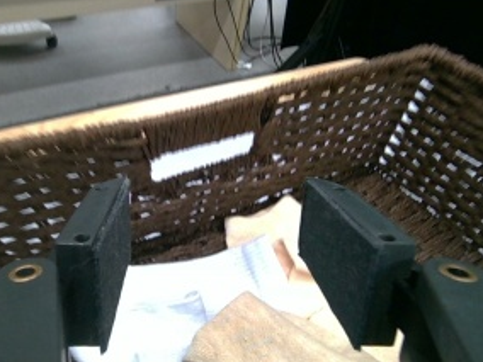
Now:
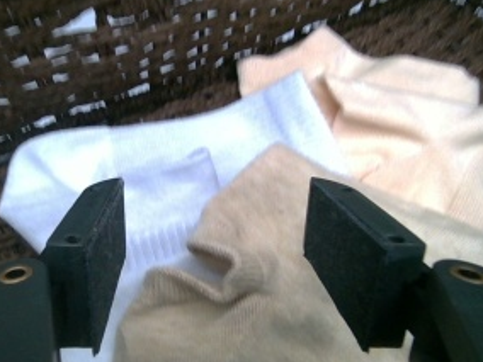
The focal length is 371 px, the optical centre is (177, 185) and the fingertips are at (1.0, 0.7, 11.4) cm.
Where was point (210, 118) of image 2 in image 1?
[203, 262]
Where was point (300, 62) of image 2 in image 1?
[270, 221]
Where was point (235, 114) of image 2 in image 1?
[221, 260]
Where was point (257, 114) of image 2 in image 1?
[237, 262]
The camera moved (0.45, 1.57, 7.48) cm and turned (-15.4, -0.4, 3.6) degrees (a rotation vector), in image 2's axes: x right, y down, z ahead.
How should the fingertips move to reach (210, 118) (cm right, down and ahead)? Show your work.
Same point in image 1: (203, 262)
Lens distortion: small
Corrected for the turn = (203, 262) rotated by (15.4, 0.4, -3.6) degrees = (207, 159)
Disparity in y = 159 - 118 = 41 px
Pixels from centre = 159 - 185 = -26 px
Depth = (focal length * move down - pixels from centre * move ahead) / disparity = (371 * 1.57 - (-26) * 7.48) / 41 = (582.47 - (-194.48)) / 41 = 776.95 / 41 = 19.0 cm
Right of the camera = (x - centre x) * depth / focal length = (210 - 177) * 19.0 / 371 = 1.7 cm
Down from the camera = (y - centre y) * depth / focal length = (118 - 185) * 19.0 / 371 = -3.4 cm
From the fingertips = (right, down, depth) - fingertips = (1.7, -3.4, 19.0) - (1.0, 0.7, 11.4) = (0.7, -4.1, 7.6) cm
Would the fingertips close on that exact spot? no
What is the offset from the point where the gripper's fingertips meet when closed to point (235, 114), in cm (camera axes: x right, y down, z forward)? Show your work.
Same point in image 1: (221, 260)
Lens distortion: small
Corrected for the turn = (221, 260) rotated by (15.4, 0.4, -3.6) degrees = (224, 156)
Disparity in y = 156 - 114 = 42 px
Pixels from centre = 156 - 185 = -29 px
Depth = (focal length * move down - pixels from centre * move ahead) / disparity = (371 * 1.57 - (-29) * 7.48) / 42 = (582.47 - (-216.92)) / 42 = 799.39 / 42 = 19.0 cm
Right of the camera = (x - centre x) * depth / focal length = (235 - 177) * 19.0 / 371 = 3.0 cm
Down from the camera = (y - centre y) * depth / focal length = (114 - 185) * 19.0 / 371 = -3.6 cm
From the fingertips = (right, down, depth) - fingertips = (3.0, -3.6, 19.0) - (1.0, 0.7, 11.4) = (2.0, -4.3, 7.6) cm
Would the fingertips close on that exact spot? no
